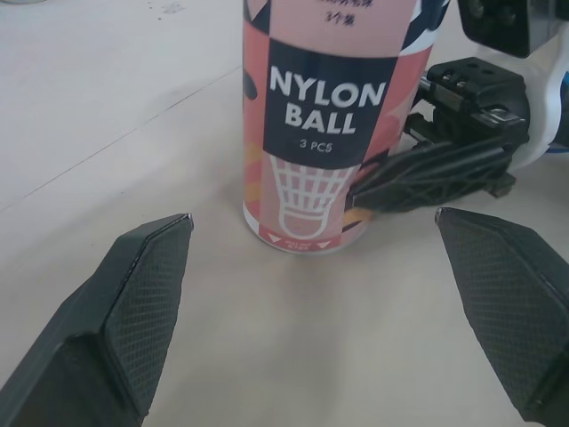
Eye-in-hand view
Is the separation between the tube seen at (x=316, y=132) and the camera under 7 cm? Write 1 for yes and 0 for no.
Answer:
0
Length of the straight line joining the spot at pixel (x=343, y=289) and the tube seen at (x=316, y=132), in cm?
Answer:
8.3 cm
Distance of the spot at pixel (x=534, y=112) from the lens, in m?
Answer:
0.163 m
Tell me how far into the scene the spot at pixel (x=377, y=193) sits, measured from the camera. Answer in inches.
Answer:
5.5 in
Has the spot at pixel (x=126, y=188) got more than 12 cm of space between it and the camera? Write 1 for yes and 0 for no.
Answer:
1
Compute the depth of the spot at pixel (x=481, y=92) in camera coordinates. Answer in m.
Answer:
0.156 m
